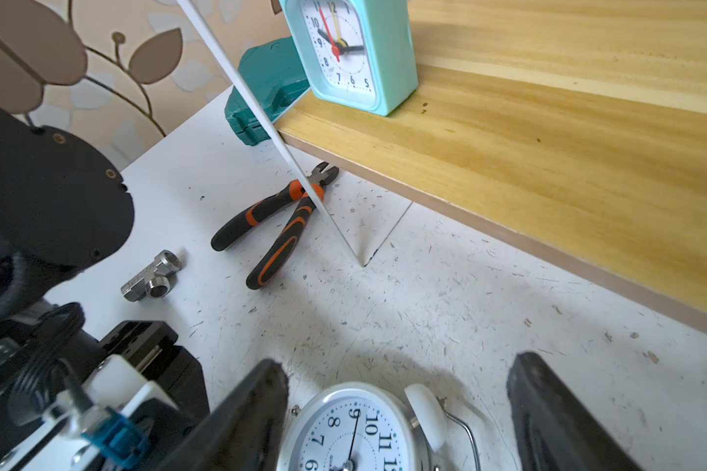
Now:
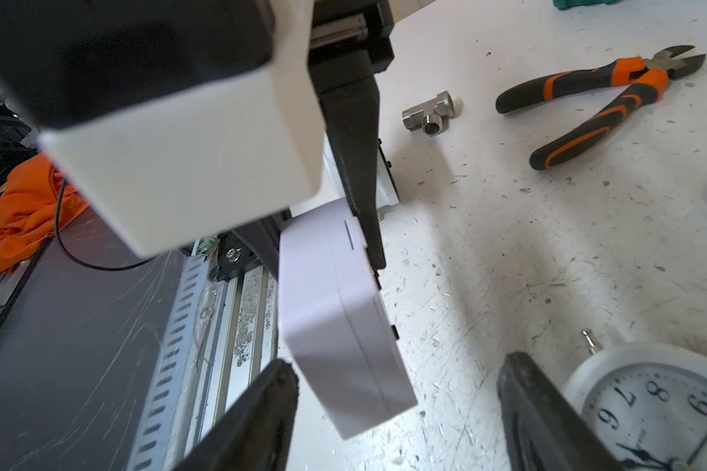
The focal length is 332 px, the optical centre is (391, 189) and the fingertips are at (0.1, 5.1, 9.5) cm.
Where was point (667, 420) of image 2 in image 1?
[341, 437]
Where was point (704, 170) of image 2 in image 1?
[353, 242]
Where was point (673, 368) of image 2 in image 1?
[338, 400]
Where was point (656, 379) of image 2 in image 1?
[332, 413]
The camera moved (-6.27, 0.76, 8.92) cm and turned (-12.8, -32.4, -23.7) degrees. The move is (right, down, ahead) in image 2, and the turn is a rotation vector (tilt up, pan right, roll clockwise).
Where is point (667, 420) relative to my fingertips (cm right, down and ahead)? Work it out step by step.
Match in image 1: (341, 437)
Lens distortion: small
Without the rotation = (341, 437) rotated by (12.8, 32.4, 23.7) degrees = (452, 339)
Disparity in x = 452 − 667 = -215 px
Pixels from centre = 452 − 391 = 61 px
Depth = (focal length × move right − pixels from centre × move ahead) / disparity = (332 × (-6.27) − 61 × 8.92) / (-215) = (-2081.64 − 544.12) / (-215) = -2625.76 / (-215) = 12.2 cm
Right of the camera ≈ 10.1 cm
Down from the camera ≈ 8.0 cm
From the fingertips = (right, down, depth) − fingertips = (10.1, 8.0, 12.2) − (0.1, 5.1, 9.5) = (10.0, 2.9, 2.7) cm
If I closed now, would that point be between the fingertips? no
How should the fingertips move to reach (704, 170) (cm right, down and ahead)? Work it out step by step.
Match in image 1: (353, 242)
Lens distortion: small
Without the rotation = (353, 242) rotated by (12.8, 32.4, 23.7) degrees = (542, 189)
Disparity in x = 542 − 704 = -162 px
Pixels from centre = 542 − 391 = 151 px
Depth = (focal length × move right − pixels from centre × move ahead) / disparity = (332 × (-6.27) − 151 × 8.92) / (-162) = (-2081.64 − 1346.92) / (-162) = -3428.56 / (-162) = 21.2 cm
Right of the camera = (x − centre x) × depth / focal length = (704 − 391) × 21.2 / 332 = 20.0 cm
Down from the camera = (y − centre y) × depth / focal length = (170 − 189) × 21.2 / 332 = -1.2 cm
From the fingertips = (right, down, depth) − fingertips = (20.0, -1.2, 21.2) − (0.1, 5.1, 9.5) = (19.9, -6.3, 11.7) cm
If I closed now, would that point be between the fingertips? no
